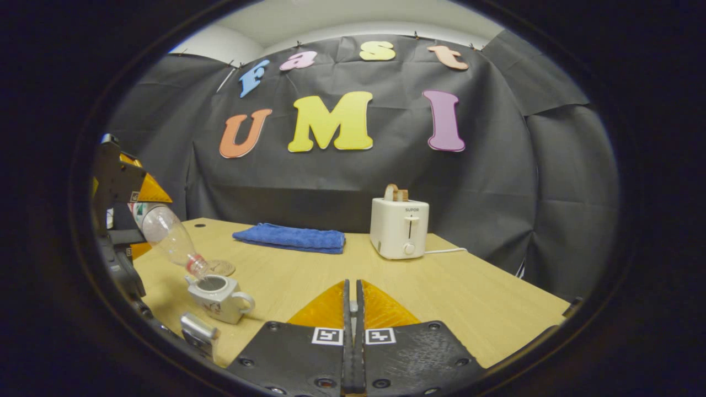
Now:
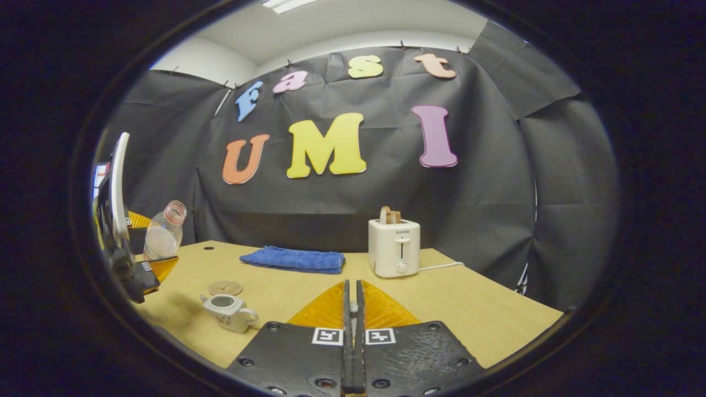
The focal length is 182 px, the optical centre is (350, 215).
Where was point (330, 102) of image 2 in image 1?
[338, 81]
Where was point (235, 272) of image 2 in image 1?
[227, 250]
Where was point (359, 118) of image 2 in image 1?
[368, 97]
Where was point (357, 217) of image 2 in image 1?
[360, 195]
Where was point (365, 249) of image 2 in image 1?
[367, 230]
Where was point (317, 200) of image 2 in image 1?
[319, 176]
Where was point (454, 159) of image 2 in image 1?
[462, 144]
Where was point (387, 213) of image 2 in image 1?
[394, 191]
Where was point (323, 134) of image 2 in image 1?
[329, 110]
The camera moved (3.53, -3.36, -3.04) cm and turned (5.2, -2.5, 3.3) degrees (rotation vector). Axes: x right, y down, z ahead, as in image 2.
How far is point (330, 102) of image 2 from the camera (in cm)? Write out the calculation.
Same point in image 1: (338, 81)
Lens distortion: too large to triangulate
Depth by eye ≈ 73.3 cm
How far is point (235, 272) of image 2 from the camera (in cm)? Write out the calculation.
Same point in image 1: (227, 250)
Lens distortion: too large to triangulate
Depth by eye ≈ 46.1 cm
